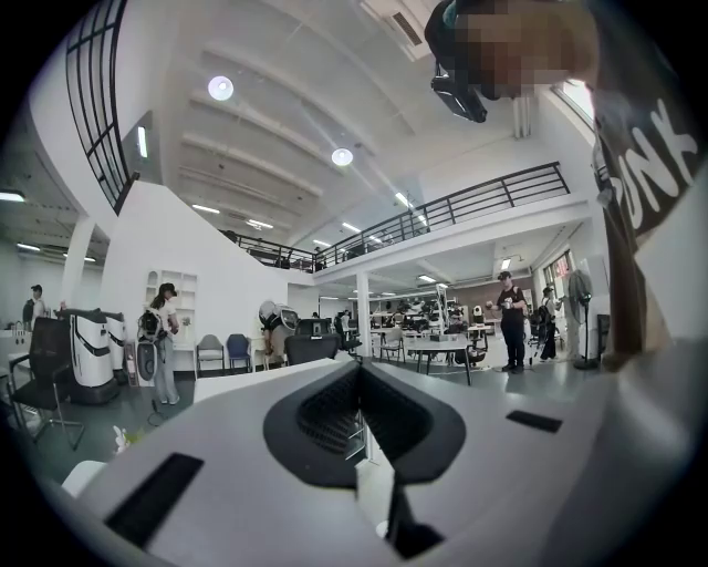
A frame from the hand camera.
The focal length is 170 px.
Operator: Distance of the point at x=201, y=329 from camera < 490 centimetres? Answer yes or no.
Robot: yes
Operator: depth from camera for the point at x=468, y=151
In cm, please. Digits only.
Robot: 331.0
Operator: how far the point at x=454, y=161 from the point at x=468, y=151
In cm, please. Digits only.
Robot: 59.6
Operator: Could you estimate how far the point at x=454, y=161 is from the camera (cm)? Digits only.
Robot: 346.0
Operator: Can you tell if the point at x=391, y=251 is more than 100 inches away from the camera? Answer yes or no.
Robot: yes
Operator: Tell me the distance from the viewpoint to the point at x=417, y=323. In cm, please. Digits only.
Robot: 356.6
